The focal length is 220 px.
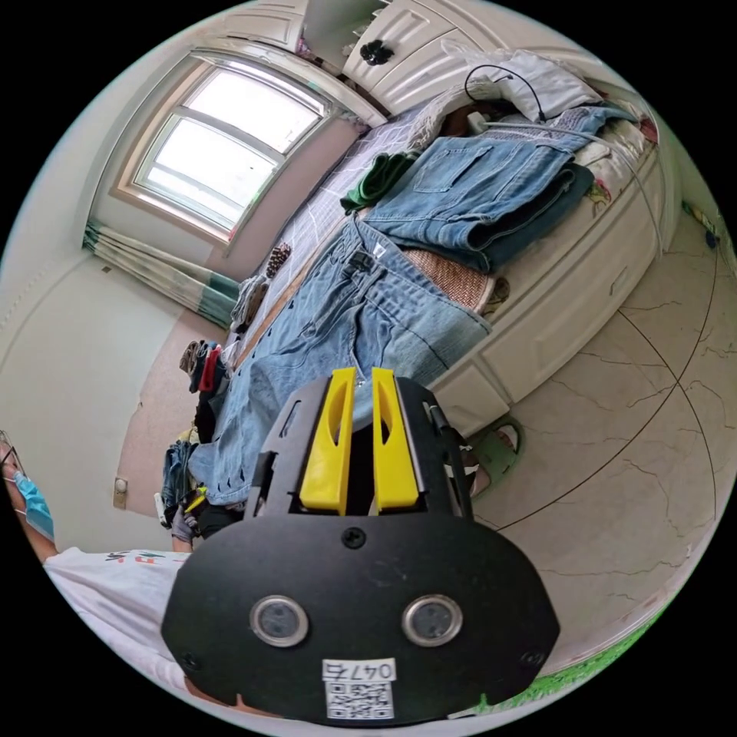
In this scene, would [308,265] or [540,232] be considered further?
[308,265]

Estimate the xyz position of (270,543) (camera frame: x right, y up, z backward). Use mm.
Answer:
(-26, -44, -42)

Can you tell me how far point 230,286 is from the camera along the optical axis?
2232mm

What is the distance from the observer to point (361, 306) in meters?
0.386

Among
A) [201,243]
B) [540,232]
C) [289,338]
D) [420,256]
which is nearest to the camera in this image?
[540,232]

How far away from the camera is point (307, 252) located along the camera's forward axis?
0.985 m

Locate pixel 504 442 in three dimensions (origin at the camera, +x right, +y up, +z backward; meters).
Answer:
(0.467, -0.244, -0.657)

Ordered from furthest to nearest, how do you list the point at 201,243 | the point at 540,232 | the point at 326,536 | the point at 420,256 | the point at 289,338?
the point at 201,243
the point at 289,338
the point at 420,256
the point at 540,232
the point at 326,536

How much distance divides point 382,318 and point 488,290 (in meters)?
0.163

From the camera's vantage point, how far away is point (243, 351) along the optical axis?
1.154m

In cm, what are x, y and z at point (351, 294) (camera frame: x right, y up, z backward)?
(-4.0, 15.7, -41.2)

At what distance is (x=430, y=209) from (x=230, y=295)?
2820mm

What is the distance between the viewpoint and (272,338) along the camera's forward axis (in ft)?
2.633

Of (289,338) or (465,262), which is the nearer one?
(465,262)

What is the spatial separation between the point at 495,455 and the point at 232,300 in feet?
9.687

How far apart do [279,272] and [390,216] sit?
3.854 feet

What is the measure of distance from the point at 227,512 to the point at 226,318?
8.230ft

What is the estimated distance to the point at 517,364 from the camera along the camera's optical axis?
460 millimetres

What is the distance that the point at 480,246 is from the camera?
0.219m

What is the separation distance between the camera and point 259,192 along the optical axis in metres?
1.766

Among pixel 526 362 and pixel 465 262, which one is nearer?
pixel 465 262

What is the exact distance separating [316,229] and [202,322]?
2321mm

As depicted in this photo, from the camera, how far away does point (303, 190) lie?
1.883 m
